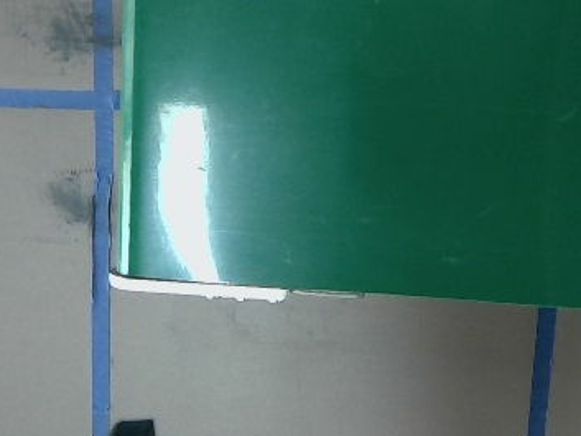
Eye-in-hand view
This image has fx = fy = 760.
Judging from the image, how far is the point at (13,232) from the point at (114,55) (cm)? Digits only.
11.2
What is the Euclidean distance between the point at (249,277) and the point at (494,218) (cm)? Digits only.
11.0
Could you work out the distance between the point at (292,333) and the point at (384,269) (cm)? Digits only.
10.3
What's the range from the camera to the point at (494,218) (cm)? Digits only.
32.6
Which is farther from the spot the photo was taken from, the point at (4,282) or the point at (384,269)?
point at (4,282)
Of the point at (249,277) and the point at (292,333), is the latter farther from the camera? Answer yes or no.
Yes.
